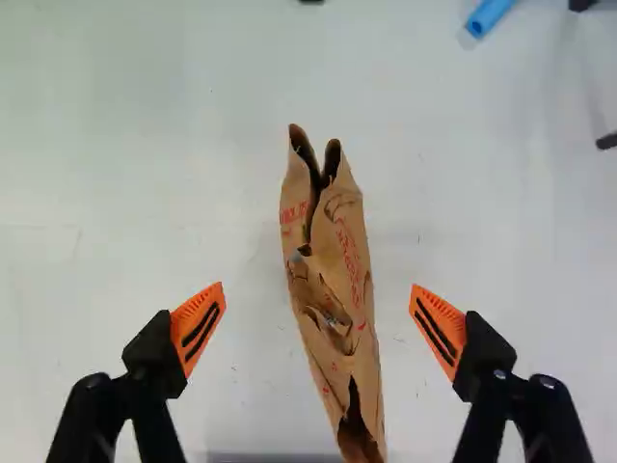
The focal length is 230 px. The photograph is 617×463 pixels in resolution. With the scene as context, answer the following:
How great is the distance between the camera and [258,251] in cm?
55.6

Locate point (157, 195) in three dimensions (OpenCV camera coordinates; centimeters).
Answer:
(-37.9, -10.7, 54.2)

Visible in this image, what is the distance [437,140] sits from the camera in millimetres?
541

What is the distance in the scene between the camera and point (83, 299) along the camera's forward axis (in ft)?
1.83

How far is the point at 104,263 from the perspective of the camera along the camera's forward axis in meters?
0.55

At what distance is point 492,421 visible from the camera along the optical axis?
8.6 cm

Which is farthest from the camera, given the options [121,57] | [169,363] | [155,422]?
[121,57]

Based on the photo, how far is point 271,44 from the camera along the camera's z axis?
0.52 m

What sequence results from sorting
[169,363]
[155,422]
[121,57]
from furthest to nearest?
[121,57] → [169,363] → [155,422]

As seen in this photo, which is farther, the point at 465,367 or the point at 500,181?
the point at 500,181

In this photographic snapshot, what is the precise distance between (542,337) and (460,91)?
650mm

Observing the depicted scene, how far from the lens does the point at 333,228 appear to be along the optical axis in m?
0.26

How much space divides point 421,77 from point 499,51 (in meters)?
0.20

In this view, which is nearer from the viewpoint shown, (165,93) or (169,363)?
(169,363)

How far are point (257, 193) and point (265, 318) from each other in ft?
1.00

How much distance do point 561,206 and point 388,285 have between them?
18.53 inches

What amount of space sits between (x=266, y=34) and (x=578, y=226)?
0.89 metres

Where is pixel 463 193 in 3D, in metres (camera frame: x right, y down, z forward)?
(0.349, -0.114, 0.552)

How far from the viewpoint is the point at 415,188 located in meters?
0.55

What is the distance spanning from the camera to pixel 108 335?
565 mm

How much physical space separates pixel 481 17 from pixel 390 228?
0.49 metres

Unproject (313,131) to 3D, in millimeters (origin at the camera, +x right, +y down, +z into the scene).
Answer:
(-9, -253, 535)

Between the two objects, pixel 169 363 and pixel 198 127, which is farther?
pixel 198 127
